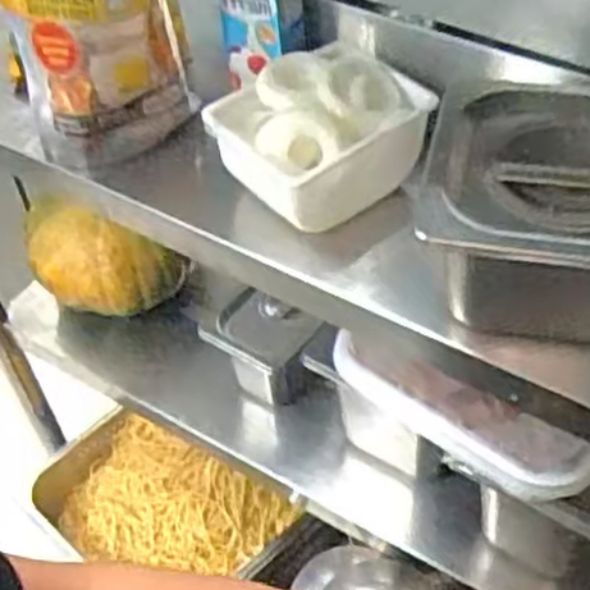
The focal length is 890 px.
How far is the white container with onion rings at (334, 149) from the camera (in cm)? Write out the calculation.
Edges: (243, 188), (405, 75)
Real size ≈ 14.7 cm
Size in pixels = sqrt((405 - 243)^2 + (188 - 75)^2) = 198 px
Depth = focal length * real size / size in pixels = 890 * 14.7 / 198 = 66.1 cm
